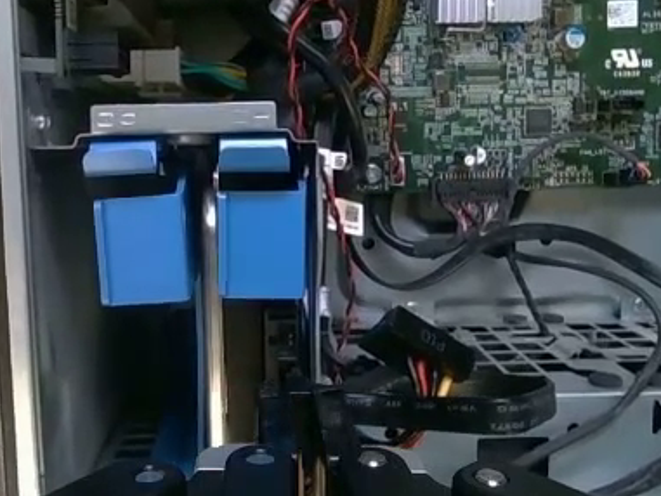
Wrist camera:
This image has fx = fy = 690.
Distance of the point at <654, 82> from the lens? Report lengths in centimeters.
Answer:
31.4
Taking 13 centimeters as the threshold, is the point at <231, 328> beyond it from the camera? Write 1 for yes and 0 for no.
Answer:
1
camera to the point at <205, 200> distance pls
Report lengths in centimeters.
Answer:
17.0
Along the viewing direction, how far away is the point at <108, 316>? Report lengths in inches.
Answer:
9.1
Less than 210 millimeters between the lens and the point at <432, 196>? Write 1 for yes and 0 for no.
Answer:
0
